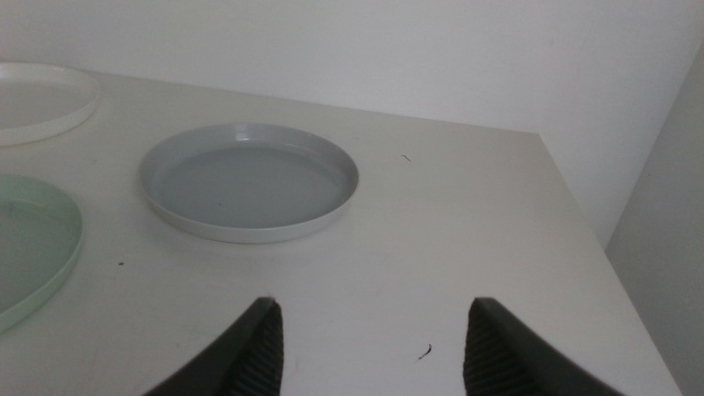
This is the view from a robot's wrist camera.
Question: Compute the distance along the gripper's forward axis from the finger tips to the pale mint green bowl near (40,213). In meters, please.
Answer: 0.246 m

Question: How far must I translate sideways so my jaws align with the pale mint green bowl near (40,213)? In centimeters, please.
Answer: left 24.2 cm

